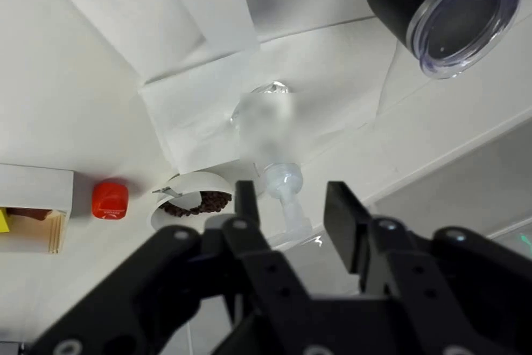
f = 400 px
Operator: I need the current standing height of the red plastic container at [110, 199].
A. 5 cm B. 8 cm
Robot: A
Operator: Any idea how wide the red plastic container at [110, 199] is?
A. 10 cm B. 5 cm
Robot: B
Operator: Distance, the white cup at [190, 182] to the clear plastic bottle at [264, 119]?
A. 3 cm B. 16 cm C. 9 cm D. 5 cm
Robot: B
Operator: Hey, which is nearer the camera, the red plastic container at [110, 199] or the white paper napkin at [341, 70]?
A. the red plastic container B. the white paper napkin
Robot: B
